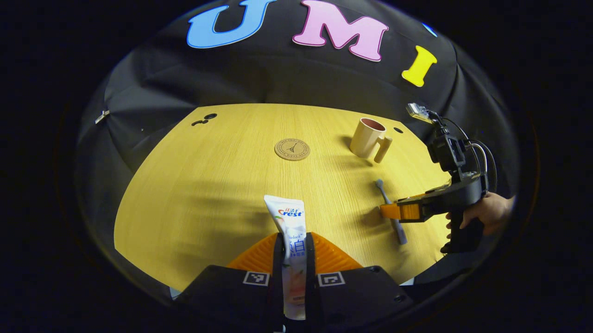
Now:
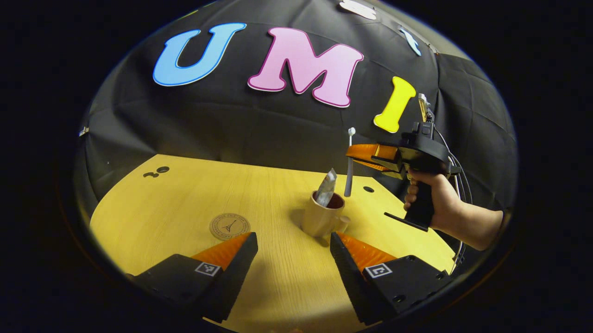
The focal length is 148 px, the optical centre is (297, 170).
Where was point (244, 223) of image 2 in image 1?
[304, 145]
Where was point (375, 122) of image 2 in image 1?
[403, 75]
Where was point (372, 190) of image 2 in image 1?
[401, 131]
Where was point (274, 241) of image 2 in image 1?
[330, 158]
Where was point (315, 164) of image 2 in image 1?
[352, 104]
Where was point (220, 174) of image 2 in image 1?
[269, 113]
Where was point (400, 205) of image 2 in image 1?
[423, 150]
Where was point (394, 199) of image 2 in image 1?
[419, 141]
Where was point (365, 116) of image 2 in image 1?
[394, 70]
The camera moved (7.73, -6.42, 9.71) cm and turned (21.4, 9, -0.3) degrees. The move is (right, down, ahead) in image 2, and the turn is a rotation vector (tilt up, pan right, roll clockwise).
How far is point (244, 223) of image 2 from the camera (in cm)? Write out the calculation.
In image 1: (304, 145)
Lens distortion: too large to triangulate
Estimated depth ≈ 30.7 cm
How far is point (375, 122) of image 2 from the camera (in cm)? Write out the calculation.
In image 1: (403, 75)
Lens distortion: too large to triangulate
Estimated depth ≈ 52.9 cm
